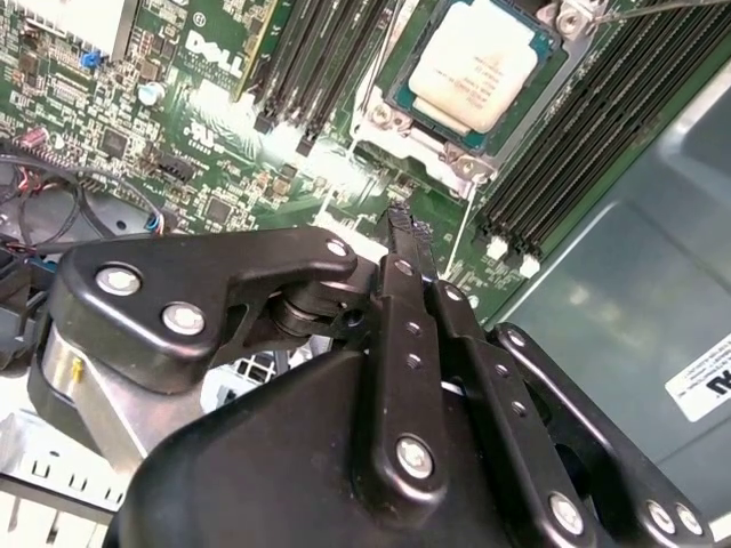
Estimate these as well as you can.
- Tell me if the socket at pixel (401, 112) is beyond 400 millimetres from the camera. Answer in JSON.
- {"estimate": false}
- I'm wondering how far the spot at pixel (632, 186) is from the socket at pixel (401, 112). Give it in millimetres. Answer in JSON.
- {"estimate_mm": 112}
- How far does the spot at pixel (546, 204) lie from the point of view of this shot in millimetres? Answer in JSON.
- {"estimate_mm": 223}
- Checking: how far is the cpu at pixel (483, 64) from my camera right now in millimetres? Answer in JSON.
- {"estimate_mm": 187}
